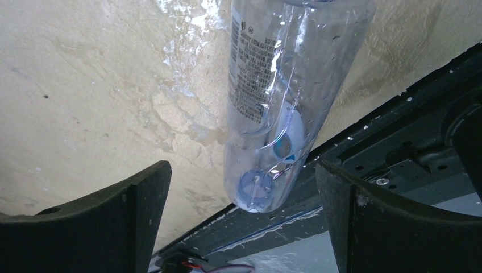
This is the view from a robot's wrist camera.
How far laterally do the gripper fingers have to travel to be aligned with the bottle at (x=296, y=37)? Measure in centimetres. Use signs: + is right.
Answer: 1.9
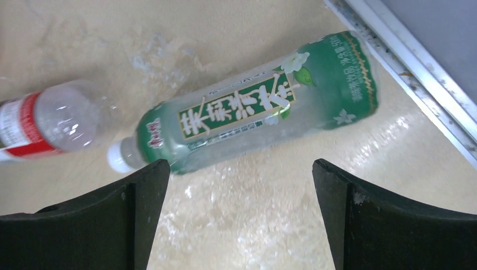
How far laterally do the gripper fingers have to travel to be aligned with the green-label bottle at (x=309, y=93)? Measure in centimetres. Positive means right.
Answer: 4.4
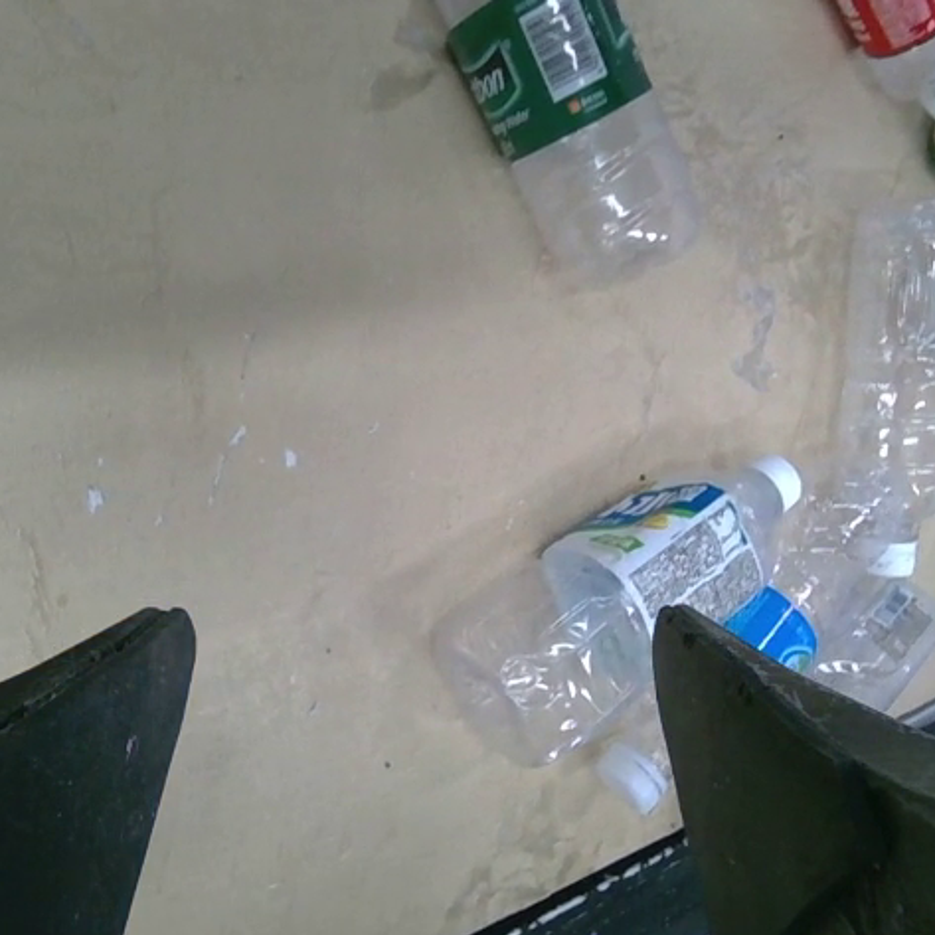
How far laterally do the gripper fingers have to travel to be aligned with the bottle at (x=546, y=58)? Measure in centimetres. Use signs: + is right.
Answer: 3.8
